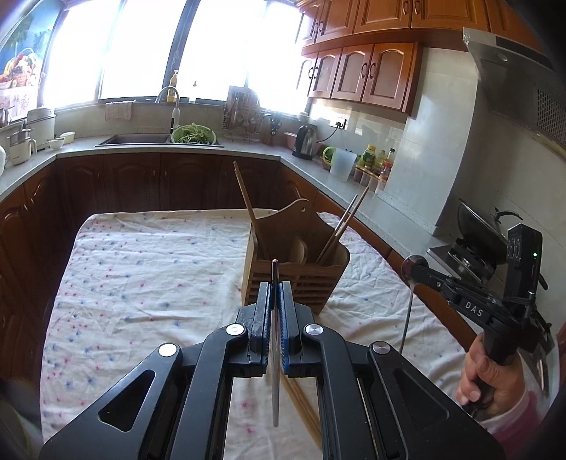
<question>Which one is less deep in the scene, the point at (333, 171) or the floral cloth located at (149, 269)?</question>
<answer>The closer one is the floral cloth located at (149, 269).</answer>
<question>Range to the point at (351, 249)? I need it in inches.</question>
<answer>Roughly 23.3 in.</answer>
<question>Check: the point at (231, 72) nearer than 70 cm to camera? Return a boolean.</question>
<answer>False</answer>
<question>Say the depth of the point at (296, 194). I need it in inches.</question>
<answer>45.3 in or so.</answer>
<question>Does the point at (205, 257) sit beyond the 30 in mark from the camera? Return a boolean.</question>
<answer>False</answer>
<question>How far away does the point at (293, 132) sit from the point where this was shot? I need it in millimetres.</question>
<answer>The depth is 1712 mm.</answer>
